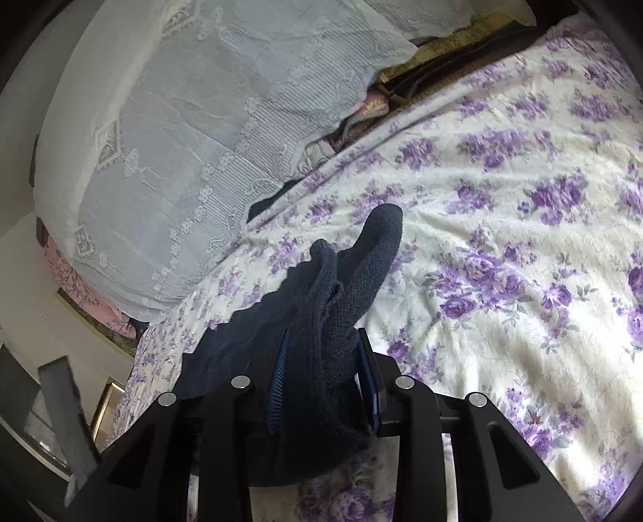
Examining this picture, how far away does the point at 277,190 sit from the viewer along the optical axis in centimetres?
57.9

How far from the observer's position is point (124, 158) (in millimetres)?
491

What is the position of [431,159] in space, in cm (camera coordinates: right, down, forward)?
(11.4, -12.2, 22.5)

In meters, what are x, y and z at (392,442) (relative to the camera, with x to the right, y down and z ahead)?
(0.033, 0.081, 0.095)

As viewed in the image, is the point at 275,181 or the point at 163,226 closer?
the point at 275,181

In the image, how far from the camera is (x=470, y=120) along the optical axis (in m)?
0.199

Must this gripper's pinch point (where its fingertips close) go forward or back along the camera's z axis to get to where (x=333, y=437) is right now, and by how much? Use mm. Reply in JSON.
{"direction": "back", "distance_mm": 23}

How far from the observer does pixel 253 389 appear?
0.076m

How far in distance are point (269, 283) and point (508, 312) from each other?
31.1 centimetres

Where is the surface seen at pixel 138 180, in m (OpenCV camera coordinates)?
(-0.544, -0.274, 0.538)

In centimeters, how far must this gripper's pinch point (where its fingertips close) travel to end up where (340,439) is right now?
5.4

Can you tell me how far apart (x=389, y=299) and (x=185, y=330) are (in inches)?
19.42

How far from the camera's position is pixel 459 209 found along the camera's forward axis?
176 mm

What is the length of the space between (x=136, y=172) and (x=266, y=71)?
46.5 centimetres

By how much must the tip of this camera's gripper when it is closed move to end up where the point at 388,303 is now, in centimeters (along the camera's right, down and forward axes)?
(4.5, -1.5, 4.3)

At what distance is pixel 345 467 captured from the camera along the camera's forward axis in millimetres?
99

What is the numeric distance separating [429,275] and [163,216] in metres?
0.733

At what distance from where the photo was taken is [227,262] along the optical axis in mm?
518

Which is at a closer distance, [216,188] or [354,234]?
[354,234]

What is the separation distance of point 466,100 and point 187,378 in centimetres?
53.4

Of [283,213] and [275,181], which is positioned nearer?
[283,213]

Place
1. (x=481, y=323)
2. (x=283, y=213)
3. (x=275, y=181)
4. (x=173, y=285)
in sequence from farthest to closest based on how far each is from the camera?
(x=173, y=285) > (x=275, y=181) > (x=283, y=213) > (x=481, y=323)

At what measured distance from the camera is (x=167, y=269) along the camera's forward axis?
727mm

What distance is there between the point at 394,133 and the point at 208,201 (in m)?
0.512

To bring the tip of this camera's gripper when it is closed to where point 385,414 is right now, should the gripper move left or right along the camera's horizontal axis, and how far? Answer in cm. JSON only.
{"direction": "right", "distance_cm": 1.9}

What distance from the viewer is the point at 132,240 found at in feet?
2.138

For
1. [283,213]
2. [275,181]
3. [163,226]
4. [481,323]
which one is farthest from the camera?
[163,226]
